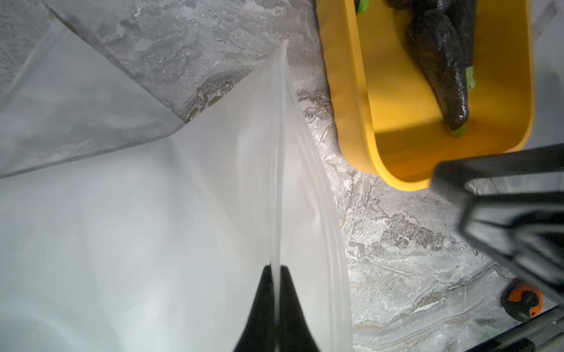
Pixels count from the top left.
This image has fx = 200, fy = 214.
Depth order question: does the surface at (354, 28) come after the surface at (170, 217) going away from the camera? Answer yes or no. no
How far away from the viewer does the surface at (316, 15) sit? The range from the camera to the surface at (316, 15) is 22.3 cm.
which one is more distant the surface at (417, 20) or the surface at (137, 126) Between the surface at (417, 20) and the surface at (137, 126), the greater distance from the camera belongs to the surface at (417, 20).
Based on this photo, what's the distance between the surface at (316, 15) and the surface at (417, 20)? The distance from the surface at (316, 15) to the surface at (417, 20) is 12.1 cm.
